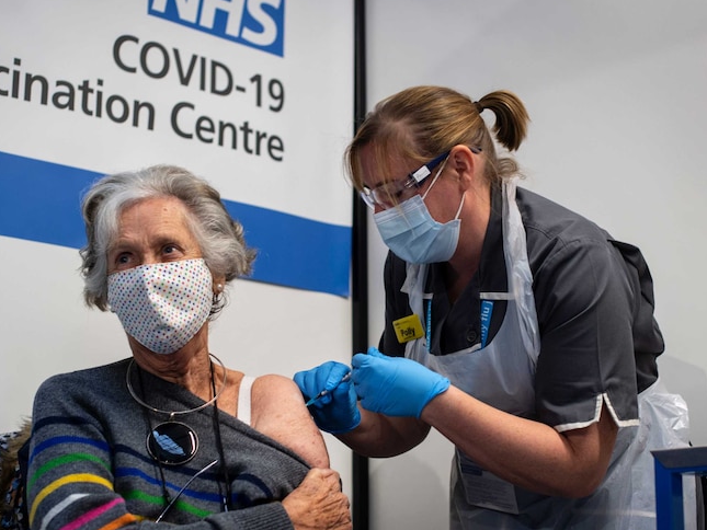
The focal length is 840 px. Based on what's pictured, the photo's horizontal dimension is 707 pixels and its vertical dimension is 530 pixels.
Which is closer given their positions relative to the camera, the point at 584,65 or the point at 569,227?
the point at 569,227

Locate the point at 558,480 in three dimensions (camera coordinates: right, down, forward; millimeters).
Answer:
(366, 386, 1535)

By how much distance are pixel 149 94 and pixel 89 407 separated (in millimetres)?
1097

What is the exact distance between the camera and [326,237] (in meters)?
2.57

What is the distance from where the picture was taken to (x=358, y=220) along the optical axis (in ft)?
8.80

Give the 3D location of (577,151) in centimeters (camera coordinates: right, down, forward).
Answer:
(59, -30, 227)

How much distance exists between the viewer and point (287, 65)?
2.60m

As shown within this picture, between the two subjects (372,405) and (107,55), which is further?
(107,55)

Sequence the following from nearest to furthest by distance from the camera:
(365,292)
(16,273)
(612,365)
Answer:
(612,365) < (16,273) < (365,292)

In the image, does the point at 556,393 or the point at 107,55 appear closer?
the point at 556,393

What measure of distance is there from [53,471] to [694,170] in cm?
159

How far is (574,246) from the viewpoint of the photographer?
5.37 feet

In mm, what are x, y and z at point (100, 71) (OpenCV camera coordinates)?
(-671, -513, 2208)

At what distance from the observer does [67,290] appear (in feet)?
6.81

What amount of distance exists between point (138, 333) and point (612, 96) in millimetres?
1375

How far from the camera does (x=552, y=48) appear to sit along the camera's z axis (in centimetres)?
235

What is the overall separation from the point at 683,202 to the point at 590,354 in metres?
0.71

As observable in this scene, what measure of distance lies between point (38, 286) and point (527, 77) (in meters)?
1.43

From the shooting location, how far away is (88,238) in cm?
168

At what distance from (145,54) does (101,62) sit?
14 centimetres

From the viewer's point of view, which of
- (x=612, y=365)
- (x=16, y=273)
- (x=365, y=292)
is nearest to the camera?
(x=612, y=365)

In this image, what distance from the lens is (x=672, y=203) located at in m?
2.09

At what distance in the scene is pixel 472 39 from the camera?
2533mm
